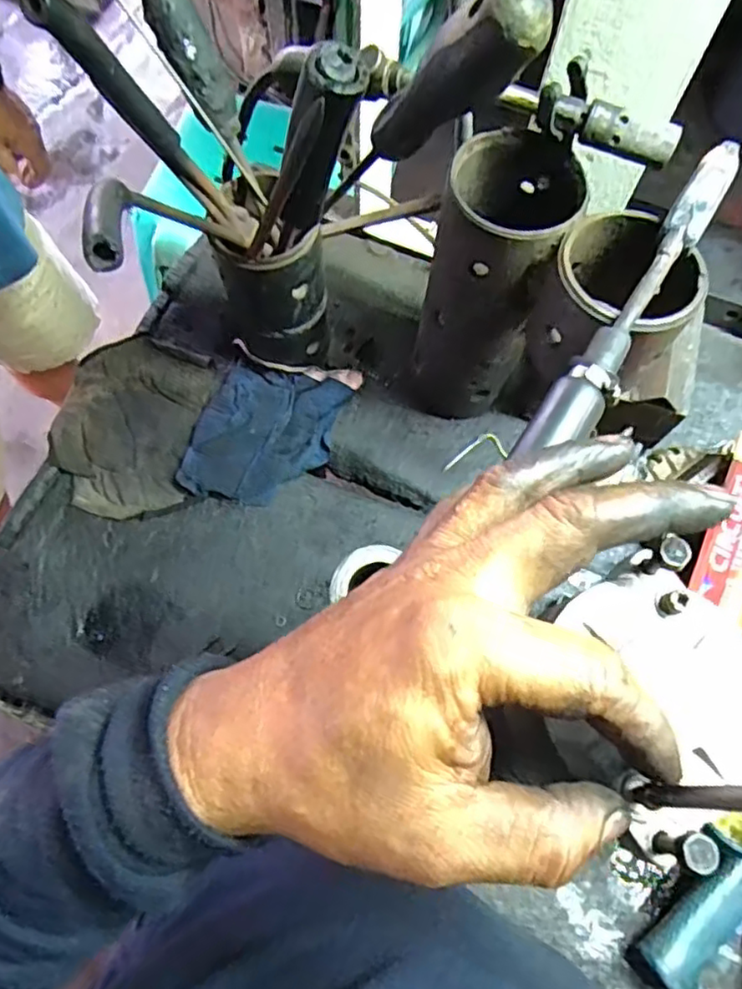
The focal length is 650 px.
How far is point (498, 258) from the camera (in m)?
0.461
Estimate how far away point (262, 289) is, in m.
0.484
